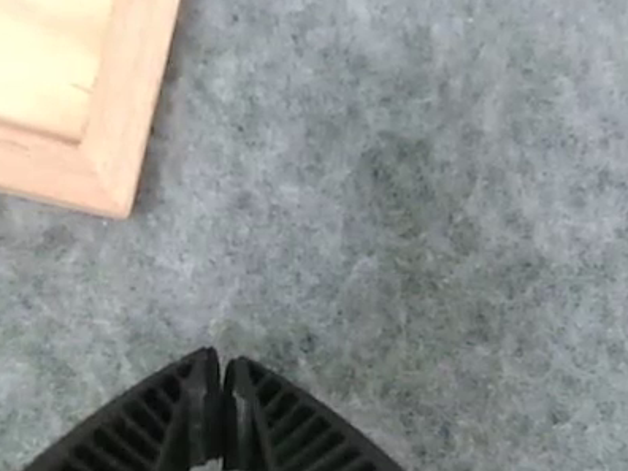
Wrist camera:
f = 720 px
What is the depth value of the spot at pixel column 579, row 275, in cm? 17.1
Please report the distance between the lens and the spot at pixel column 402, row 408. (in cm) 15.2
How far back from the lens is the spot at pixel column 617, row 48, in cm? 17.5
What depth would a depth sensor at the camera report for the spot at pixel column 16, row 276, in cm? 12.3
